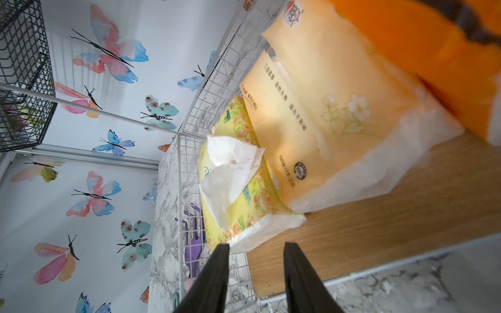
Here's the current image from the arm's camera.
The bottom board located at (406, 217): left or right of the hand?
I'd say right.
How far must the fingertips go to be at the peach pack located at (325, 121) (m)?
The peach pack located at (325, 121) is 0.080 metres away.
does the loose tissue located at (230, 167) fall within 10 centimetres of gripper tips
Yes.
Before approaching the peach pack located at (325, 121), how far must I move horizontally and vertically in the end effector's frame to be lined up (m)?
Aligning the claw with the peach pack located at (325, 121) in the gripper's own frame takes 0.041 metres right and 0.060 metres up.
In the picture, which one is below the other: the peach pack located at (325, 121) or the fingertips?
The fingertips appear below the peach pack located at (325, 121) in the picture.
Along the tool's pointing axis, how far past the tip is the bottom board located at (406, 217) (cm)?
Around 1.2 centimetres to go.
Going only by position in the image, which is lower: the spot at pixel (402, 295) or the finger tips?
The spot at pixel (402, 295) is lower in the image.
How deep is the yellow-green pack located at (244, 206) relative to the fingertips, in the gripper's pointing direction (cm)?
Still 3.9 centimetres.
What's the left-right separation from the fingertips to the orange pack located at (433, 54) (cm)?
About 5.7 centimetres right, I think.
